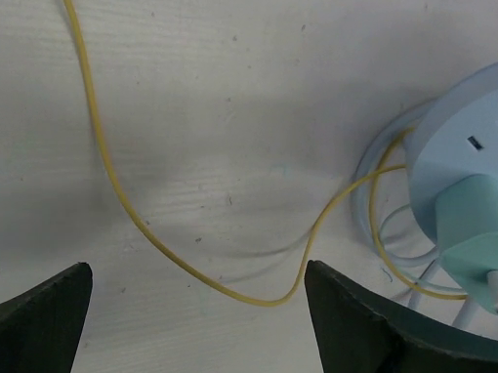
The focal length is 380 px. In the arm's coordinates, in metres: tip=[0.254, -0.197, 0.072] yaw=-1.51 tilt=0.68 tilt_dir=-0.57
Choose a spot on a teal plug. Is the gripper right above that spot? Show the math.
Teal plug: pixel (479, 218)
Where the gripper would land: (151, 216)
Gap right in the image ≈ 0.104 m
Gap up in the image ≈ 0.018 m
Image right, in the arm's axes = (cos(yaw), sin(yaw)) = (cos(-1.51), sin(-1.51)) = (0.061, -0.998)
Image up, in the arm's axes = (-sin(yaw), cos(yaw)) = (0.998, 0.061)
Move = gap right · image right + gap up · image up = 0.104 · (0.061, -0.998) + 0.018 · (0.998, 0.061) = (0.024, -0.103) m
Target = tip + move = (0.254, -0.197) + (0.024, -0.103) = (0.278, -0.300) m
Length of the move = √(0.024² + (-0.103)²) = 0.106 m
Lined up (within 0.02 m)? 0.106 ≥ 0.02, so no
